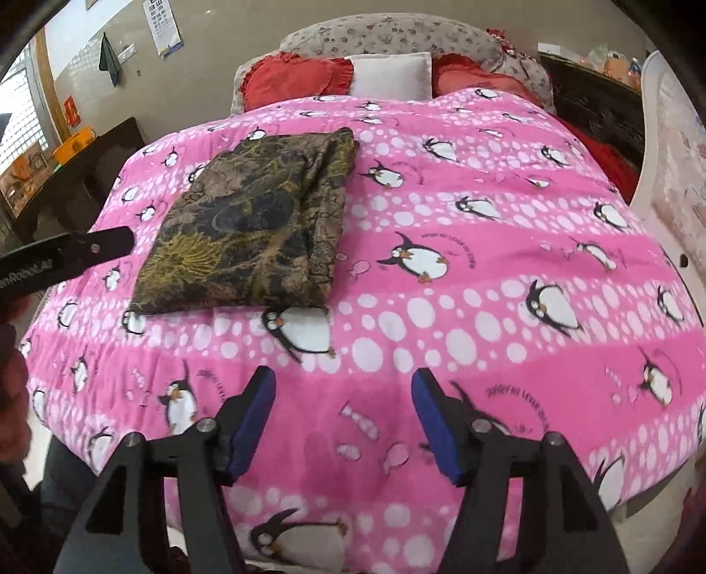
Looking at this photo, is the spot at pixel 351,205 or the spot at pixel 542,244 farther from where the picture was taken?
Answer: the spot at pixel 351,205
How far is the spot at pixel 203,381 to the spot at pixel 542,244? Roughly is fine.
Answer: about 29 cm
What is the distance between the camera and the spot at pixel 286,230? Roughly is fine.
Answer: about 21 cm
